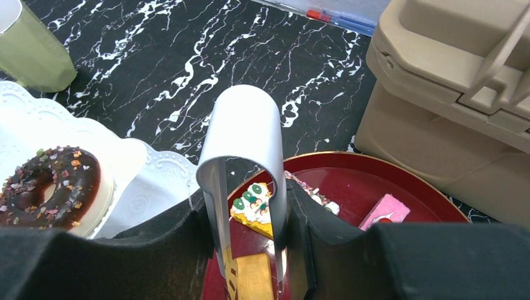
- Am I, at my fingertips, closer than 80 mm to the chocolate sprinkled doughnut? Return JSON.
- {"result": false}
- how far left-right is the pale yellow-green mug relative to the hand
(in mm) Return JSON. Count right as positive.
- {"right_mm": -290}
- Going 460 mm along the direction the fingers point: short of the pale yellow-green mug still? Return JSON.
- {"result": false}
